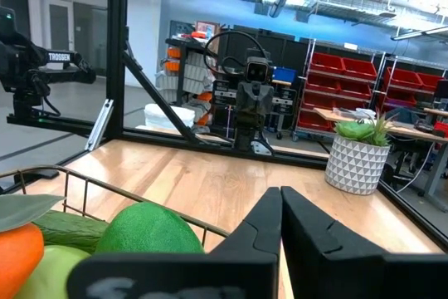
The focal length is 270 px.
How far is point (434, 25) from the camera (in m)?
4.807
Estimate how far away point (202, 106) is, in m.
2.990
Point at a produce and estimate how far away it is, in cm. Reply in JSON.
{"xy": [14, 246], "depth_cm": 11.8}
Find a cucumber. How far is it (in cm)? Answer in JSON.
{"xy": [70, 229], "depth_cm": 20.1}
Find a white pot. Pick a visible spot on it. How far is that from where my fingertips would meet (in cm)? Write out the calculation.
Where the fingertips would meet: pixel (278, 196), depth ≈ 10.9 cm
White pot: pixel (357, 158), depth ≈ 61.9 cm
Forward = object depth − fingertip depth = 61.9 − 10.9 = 51.0 cm
Right of the fingertips ≈ 23.1 cm
Down from the fingertips ≈ -0.2 cm
Distance = √(forward² + right² + down²) = √(51.0² + 23.1² + (-0.2)²) = 56.0 cm
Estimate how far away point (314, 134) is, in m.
4.554
